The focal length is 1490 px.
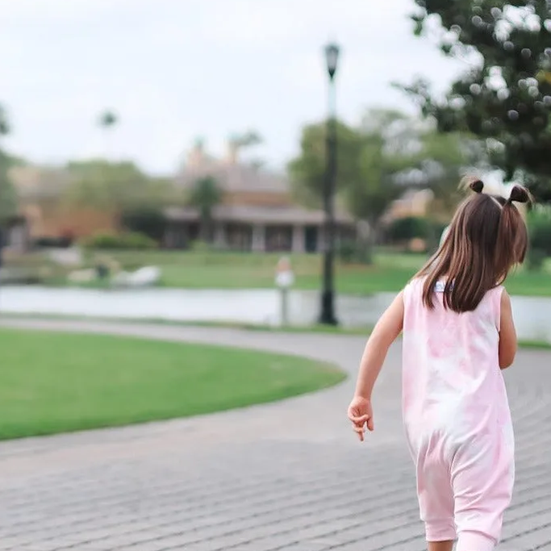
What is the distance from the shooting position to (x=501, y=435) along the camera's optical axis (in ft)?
17.6

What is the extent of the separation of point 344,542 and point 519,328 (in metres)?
24.6

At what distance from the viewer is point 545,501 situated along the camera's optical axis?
27.8 feet

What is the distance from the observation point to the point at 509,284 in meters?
57.2

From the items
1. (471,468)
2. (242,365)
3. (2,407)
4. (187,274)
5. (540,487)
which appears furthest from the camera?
(187,274)

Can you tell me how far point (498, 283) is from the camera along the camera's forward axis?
5.44m

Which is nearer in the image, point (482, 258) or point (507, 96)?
point (482, 258)

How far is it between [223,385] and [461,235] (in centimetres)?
1012

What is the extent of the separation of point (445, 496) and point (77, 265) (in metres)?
70.7

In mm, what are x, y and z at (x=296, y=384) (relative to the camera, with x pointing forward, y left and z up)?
(15378, -216, -1125)

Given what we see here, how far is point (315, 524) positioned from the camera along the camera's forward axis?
303 inches

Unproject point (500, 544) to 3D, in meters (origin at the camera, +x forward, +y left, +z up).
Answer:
(7.13, -1.09, -1.30)

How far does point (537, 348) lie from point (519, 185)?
1625 cm

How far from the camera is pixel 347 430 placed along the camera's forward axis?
1183cm

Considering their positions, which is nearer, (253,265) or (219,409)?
(219,409)

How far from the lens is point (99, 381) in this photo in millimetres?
15458

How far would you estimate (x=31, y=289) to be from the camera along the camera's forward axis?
52112 millimetres

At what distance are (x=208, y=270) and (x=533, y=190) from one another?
52538mm

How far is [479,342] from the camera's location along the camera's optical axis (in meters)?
5.35

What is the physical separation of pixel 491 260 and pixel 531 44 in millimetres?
16596

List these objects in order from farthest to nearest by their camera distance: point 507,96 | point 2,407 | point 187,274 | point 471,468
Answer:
point 187,274, point 507,96, point 2,407, point 471,468

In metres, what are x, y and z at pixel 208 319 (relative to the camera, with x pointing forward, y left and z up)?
(32.14, 1.44, -0.94)

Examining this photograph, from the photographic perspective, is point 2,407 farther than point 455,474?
Yes
